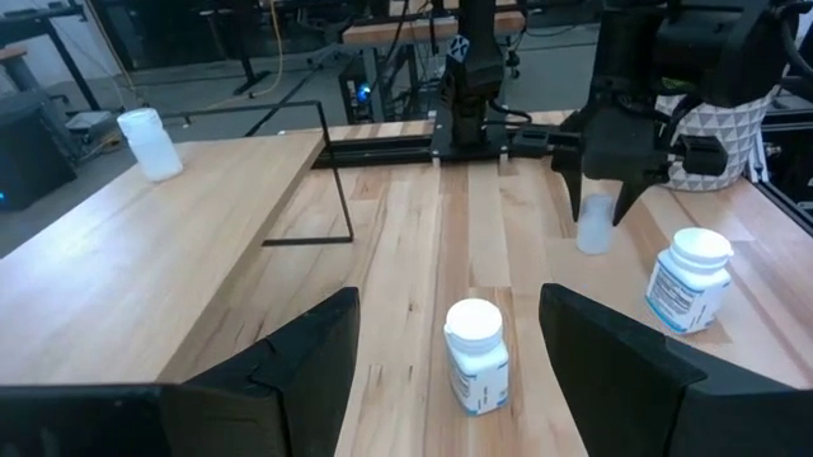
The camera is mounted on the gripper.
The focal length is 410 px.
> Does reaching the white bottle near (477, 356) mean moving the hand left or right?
Right
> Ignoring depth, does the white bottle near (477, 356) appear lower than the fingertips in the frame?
Yes
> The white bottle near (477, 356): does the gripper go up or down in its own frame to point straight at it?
Down
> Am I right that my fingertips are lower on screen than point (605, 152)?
Yes
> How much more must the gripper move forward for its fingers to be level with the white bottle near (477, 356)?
Around 14.5 cm
